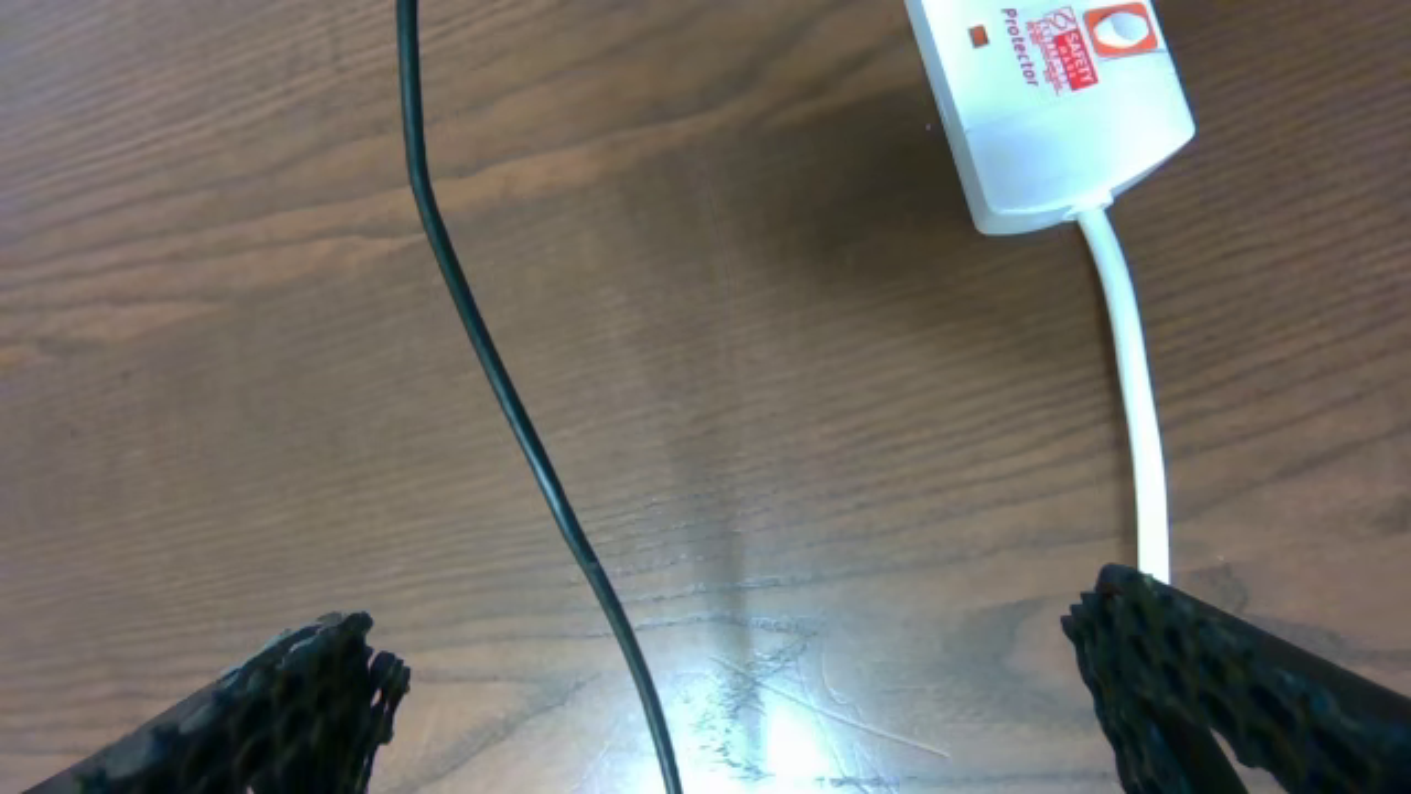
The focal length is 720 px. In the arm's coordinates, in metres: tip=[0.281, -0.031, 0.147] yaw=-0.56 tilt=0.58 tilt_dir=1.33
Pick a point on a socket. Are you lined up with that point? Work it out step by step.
Socket: at (1050, 93)
Going straight down, the gripper lands at: (794, 549)
Offset right in the image ≈ 0.081 m
Offset up in the image ≈ 0.140 m
Image right, in the arm's axes = (cos(yaw), sin(yaw)) = (cos(-0.56), sin(-0.56)) = (0.847, -0.531)
Image up, in the arm's axes = (-sin(yaw), cos(yaw)) = (0.531, 0.847)
Move = offset right · image right + offset up · image up = 0.081 · (0.847, -0.531) + 0.140 · (0.531, 0.847) = (0.143, 0.076) m
New position = tip + move = (0.281, -0.031) + (0.143, 0.076) = (0.424, 0.045) m
Length of the move = √(0.143² + 0.076²) = 0.162 m
Lined up (within 0.02 m)? 0.162 ≥ 0.02, so no
